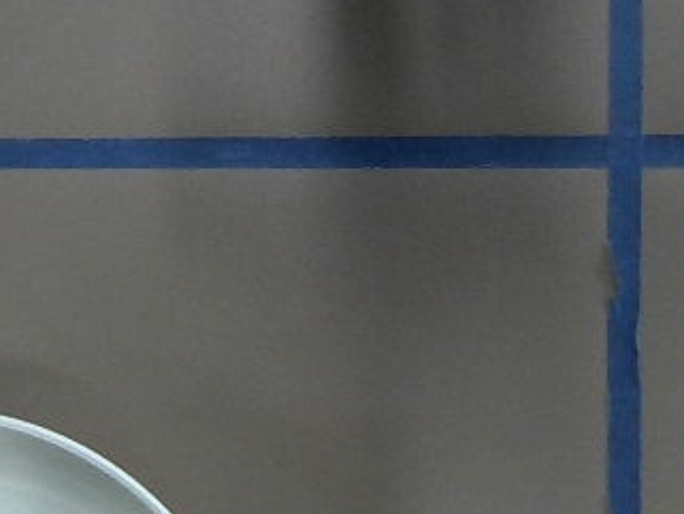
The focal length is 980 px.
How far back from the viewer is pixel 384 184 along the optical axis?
308 millimetres

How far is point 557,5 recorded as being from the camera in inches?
11.91

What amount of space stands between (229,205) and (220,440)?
0.246 ft

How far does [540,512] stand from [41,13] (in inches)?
8.82

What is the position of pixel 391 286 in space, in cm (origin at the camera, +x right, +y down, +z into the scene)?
(1.5, 0.9, 30.8)

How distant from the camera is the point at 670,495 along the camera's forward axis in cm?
29.9

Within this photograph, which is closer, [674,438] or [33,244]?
[674,438]

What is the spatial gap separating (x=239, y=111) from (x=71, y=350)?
0.311ft

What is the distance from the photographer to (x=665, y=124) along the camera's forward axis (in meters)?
0.30

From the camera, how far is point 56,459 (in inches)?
12.08

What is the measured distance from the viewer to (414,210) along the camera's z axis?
307mm

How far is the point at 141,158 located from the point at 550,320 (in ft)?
0.46

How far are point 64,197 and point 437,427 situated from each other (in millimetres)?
140

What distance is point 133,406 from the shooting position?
31.8 cm

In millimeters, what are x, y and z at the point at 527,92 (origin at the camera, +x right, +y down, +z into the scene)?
(57, -51, 303)

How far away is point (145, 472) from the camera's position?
0.32m

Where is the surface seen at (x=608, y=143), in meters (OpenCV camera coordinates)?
(0.081, -0.034, 0.301)

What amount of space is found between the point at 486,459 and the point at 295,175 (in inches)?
4.20

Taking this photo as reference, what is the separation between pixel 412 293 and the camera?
30.7 centimetres
